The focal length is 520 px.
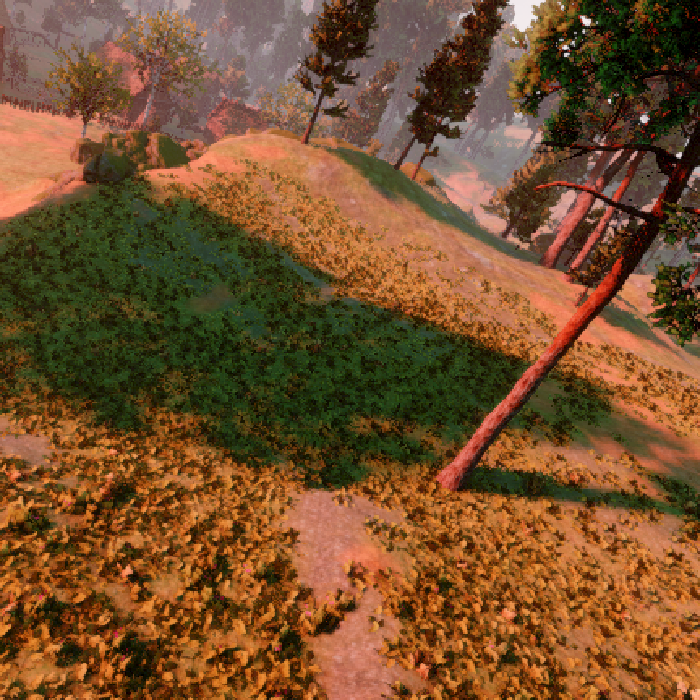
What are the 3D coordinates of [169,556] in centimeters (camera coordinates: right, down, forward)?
(-430, 481, 1220)

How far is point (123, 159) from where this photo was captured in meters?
29.8

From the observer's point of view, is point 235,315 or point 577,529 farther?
point 235,315

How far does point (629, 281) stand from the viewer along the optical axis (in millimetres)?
66873

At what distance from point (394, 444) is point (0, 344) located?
1596 centimetres

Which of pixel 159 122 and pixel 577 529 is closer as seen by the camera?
pixel 577 529

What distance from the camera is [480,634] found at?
12309mm

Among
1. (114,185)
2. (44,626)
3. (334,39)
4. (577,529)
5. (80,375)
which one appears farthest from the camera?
(334,39)

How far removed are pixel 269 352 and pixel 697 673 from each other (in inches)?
651

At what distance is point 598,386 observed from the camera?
28.3 m

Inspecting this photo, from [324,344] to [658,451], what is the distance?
15.0m

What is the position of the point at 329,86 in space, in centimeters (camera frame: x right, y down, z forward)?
(-159, -1964, 3721)

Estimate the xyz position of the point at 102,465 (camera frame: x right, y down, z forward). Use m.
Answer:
(-7.28, 3.35, 14.81)

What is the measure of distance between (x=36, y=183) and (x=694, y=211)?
1455 inches

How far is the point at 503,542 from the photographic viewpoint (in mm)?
16681

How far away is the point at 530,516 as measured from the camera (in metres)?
18.0

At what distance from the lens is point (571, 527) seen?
17830mm

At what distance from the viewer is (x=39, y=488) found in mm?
12711

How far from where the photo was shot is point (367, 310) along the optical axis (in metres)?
27.0

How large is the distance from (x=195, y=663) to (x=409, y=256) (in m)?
31.3

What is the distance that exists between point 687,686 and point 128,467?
15.0 meters

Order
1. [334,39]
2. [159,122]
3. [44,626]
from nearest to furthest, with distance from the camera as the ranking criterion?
[44,626], [334,39], [159,122]

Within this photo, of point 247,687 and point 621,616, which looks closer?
point 247,687
